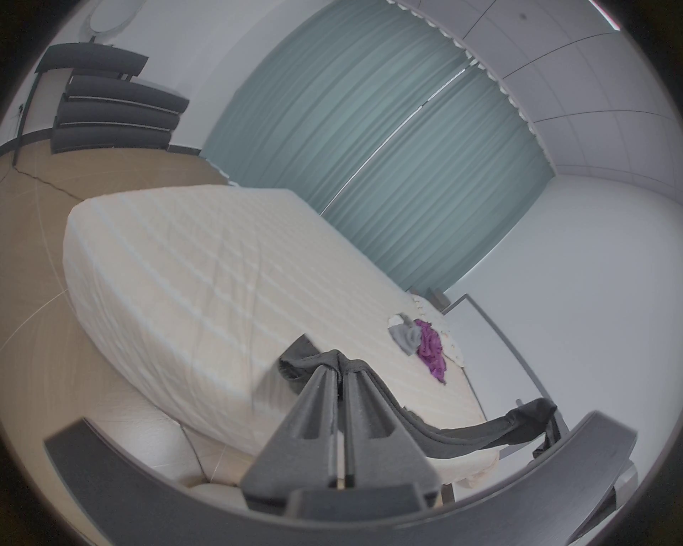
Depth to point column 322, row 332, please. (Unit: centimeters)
51.2 cm
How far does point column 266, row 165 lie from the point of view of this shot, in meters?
1.661 m
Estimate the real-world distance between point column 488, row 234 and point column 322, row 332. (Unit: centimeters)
222.8 cm
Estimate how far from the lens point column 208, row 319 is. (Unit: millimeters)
297 mm
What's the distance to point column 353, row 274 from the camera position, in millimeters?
1051 mm
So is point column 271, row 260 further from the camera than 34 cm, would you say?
yes
